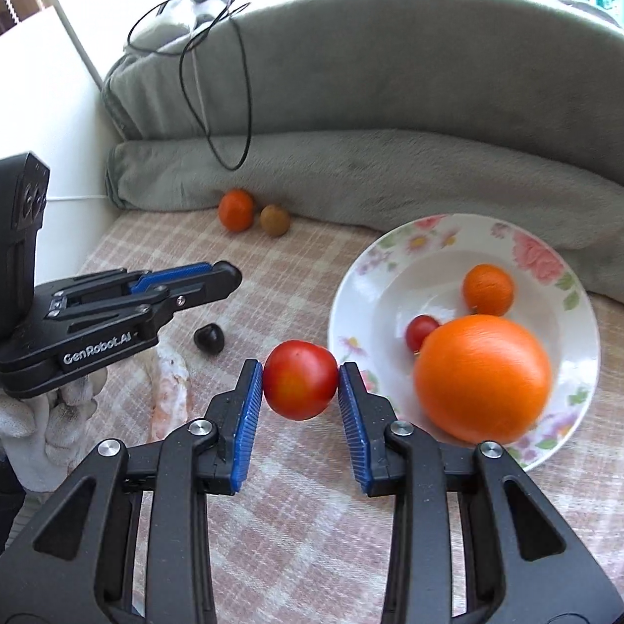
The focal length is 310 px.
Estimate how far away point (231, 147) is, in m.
0.290
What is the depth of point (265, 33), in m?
0.188
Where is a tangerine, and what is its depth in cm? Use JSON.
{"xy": [481, 372], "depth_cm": 11.2}
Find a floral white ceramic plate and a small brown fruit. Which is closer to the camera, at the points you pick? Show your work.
Floral white ceramic plate: pixel (414, 269), depth ≈ 20.4 cm
Small brown fruit: pixel (274, 220), depth ≈ 27.4 cm
Comparison: 20.4 < 27.4
Closer: floral white ceramic plate
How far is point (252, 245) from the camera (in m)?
0.291
